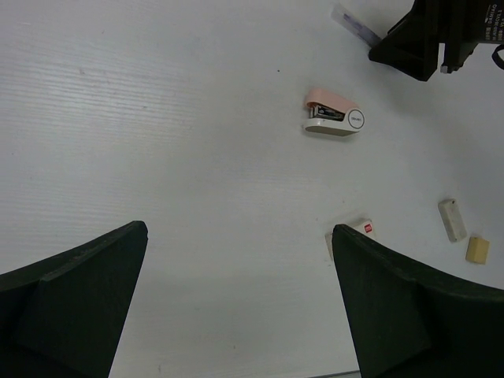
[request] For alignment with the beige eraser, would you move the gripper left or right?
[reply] Right
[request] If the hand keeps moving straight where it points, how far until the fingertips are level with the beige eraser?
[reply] Around 12.1 centimeters
